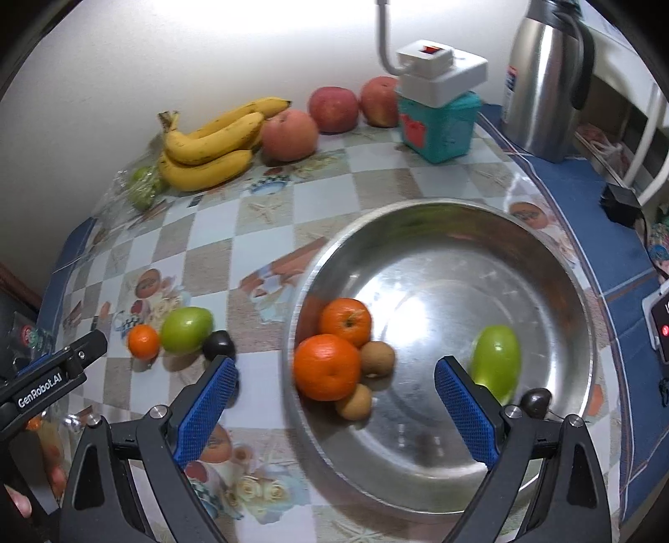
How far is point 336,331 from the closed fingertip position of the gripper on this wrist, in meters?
0.04

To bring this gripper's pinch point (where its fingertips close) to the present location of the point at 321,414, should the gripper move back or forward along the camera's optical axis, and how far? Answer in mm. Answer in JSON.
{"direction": "forward", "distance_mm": 20}

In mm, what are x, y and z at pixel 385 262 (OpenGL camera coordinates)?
(43, 20, -206)

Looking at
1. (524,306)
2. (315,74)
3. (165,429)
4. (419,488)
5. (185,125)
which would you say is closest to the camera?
(165,429)

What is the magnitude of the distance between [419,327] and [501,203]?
0.17 metres

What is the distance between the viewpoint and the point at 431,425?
14.9 centimetres

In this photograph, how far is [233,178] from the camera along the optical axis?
1.040ft

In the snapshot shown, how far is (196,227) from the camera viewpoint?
278 millimetres

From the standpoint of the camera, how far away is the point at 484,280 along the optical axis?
18.7cm

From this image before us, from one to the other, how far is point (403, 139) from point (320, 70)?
0.614ft

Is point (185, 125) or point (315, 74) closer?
point (315, 74)

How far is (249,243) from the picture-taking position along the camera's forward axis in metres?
0.25

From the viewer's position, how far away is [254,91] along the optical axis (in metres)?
0.31

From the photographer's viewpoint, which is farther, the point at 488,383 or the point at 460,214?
the point at 460,214

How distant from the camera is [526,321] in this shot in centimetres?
16.4

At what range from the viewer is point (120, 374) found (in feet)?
0.69

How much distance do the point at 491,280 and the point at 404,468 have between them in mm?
160

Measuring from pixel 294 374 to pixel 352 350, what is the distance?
36 millimetres

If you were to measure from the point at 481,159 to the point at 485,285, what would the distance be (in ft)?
0.61

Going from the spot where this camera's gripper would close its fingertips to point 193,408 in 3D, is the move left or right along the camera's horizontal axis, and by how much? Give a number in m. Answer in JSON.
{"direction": "left", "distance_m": 0.049}

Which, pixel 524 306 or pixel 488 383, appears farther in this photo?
pixel 524 306

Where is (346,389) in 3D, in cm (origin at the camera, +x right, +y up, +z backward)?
(0.8, -5.8, -13.7)

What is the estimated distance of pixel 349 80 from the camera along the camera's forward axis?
310 mm

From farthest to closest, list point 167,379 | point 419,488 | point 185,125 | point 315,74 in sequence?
point 185,125 > point 315,74 > point 167,379 > point 419,488

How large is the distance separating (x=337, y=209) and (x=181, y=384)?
0.23 metres

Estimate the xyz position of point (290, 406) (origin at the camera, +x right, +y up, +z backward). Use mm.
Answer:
(-26, -73, -144)

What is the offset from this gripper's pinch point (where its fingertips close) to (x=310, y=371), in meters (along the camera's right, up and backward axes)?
(-0.013, -0.009, -0.005)
